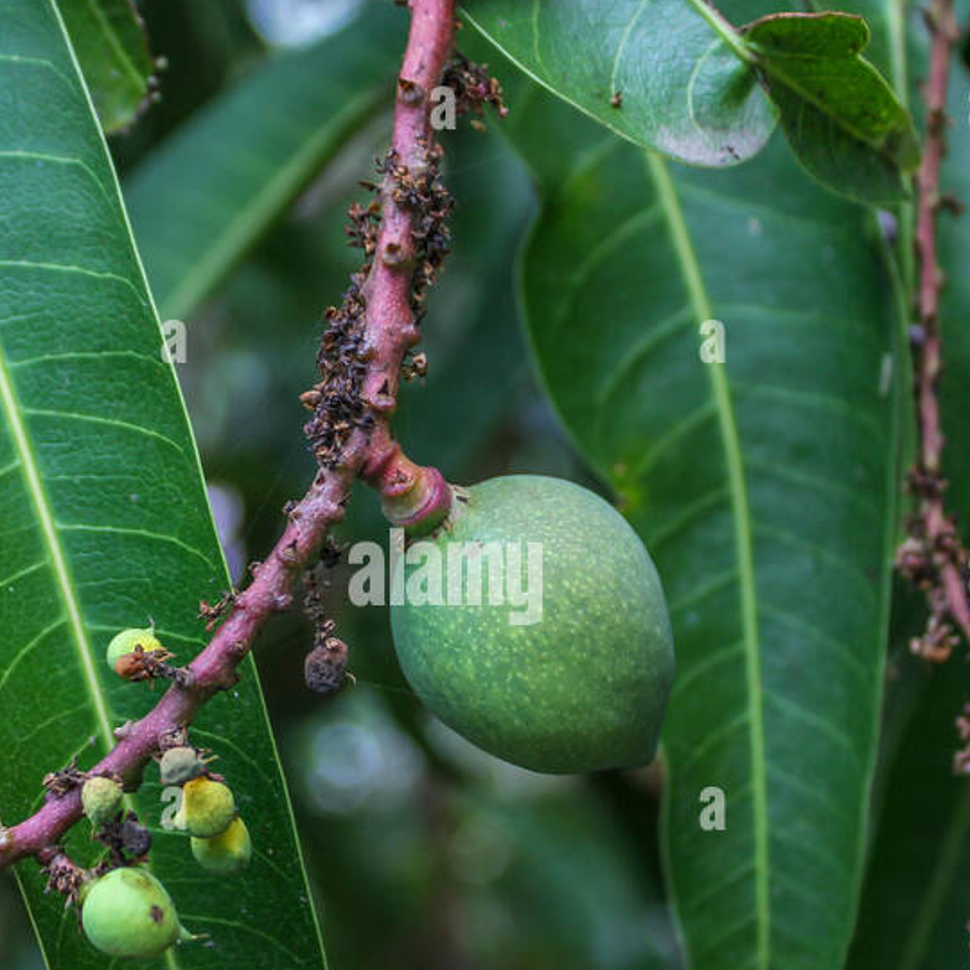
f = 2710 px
The cluster of tiny mango fruit located at <198, 812> has a width of 2 centimetres.
Lengthwise, the cluster of tiny mango fruit located at <198, 812> comes in at around 4 centimetres.
Comparing how far the mango leaf located at <735, 537> and the cluster of tiny mango fruit located at <198, 812> are from the camera, the nearer is the cluster of tiny mango fruit.
